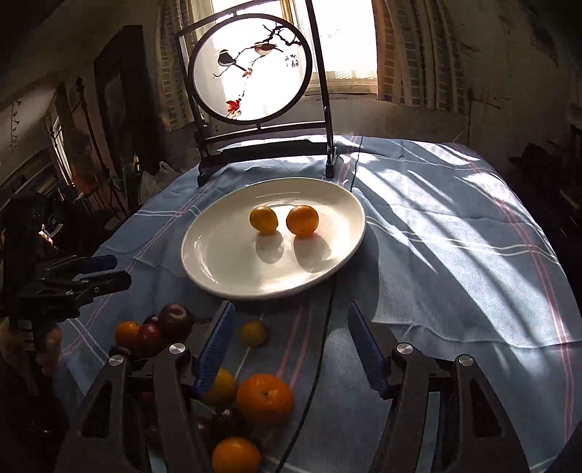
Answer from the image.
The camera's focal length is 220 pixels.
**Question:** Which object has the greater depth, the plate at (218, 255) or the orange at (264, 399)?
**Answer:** The plate is the farther one.

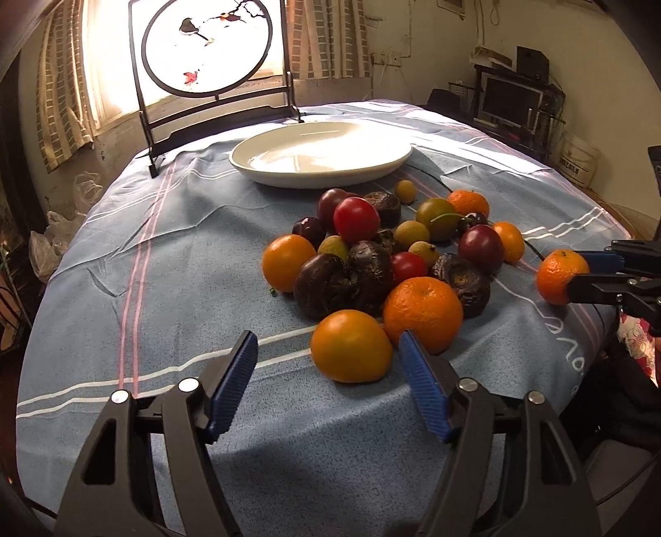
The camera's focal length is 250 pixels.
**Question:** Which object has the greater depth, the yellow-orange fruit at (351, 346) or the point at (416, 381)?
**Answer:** The yellow-orange fruit at (351, 346) is the farther one.

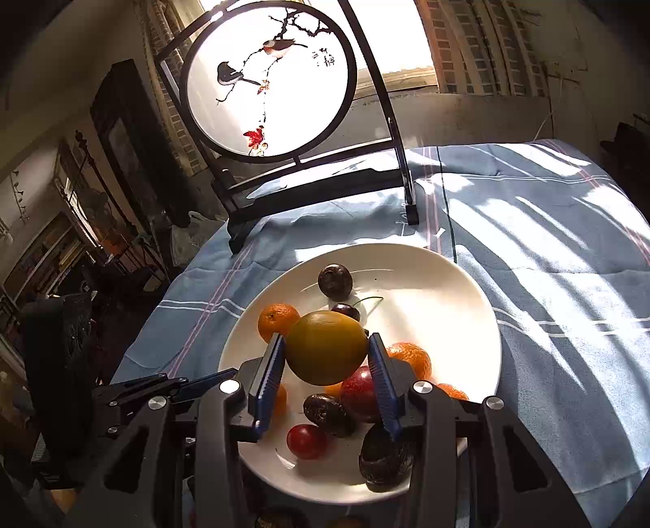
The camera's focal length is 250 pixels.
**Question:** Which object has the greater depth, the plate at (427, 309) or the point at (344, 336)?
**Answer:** The plate at (427, 309) is the farther one.

